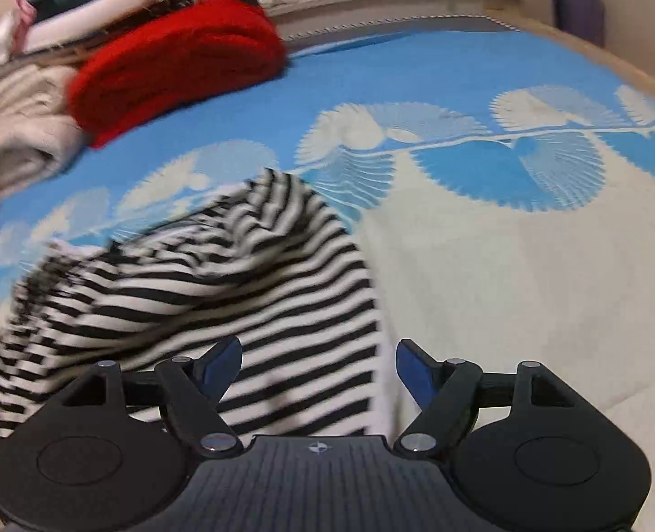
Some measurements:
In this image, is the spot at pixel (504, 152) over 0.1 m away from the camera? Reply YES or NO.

YES

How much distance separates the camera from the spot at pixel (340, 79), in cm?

61.8 cm

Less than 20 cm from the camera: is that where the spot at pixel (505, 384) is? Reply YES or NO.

YES

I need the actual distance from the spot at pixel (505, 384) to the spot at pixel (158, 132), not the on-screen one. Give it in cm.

79.7 cm

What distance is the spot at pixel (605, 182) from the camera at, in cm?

29.0 cm

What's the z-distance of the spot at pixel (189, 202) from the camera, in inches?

16.5 in

